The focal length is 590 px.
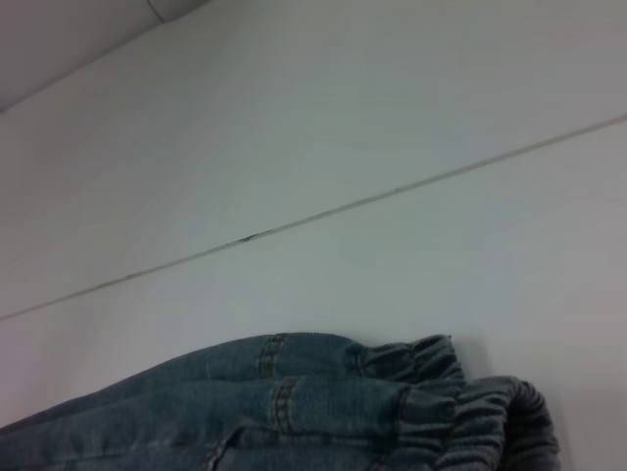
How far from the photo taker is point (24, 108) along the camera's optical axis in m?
1.029

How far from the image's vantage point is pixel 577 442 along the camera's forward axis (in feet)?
0.729

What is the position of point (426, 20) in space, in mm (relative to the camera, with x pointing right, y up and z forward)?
(90, 183, 506)

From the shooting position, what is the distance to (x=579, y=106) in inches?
13.45

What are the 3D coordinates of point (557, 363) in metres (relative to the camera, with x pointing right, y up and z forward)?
(0.098, -0.052, 0.246)

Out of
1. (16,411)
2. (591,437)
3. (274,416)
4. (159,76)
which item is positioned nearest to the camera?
(591,437)

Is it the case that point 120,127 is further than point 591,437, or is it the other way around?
point 120,127

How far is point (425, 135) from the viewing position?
39.6 centimetres

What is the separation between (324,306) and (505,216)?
10.9cm

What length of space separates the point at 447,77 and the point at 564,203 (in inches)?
6.55

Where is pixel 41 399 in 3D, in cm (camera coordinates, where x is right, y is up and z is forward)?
(-19.3, -11.3, 41.6)

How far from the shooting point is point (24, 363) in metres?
0.461

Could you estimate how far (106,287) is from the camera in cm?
47.5

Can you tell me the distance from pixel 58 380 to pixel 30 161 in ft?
1.557

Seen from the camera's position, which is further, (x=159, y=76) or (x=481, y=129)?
(x=159, y=76)

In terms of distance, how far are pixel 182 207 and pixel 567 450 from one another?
36.2 cm

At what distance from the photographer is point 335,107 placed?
483 mm

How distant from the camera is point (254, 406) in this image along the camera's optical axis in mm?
269

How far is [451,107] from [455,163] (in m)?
0.059

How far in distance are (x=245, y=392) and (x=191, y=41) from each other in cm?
63.8

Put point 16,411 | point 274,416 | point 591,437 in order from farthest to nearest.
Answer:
point 16,411, point 274,416, point 591,437

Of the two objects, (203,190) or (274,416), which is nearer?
(274,416)

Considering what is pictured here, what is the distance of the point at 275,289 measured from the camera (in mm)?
367
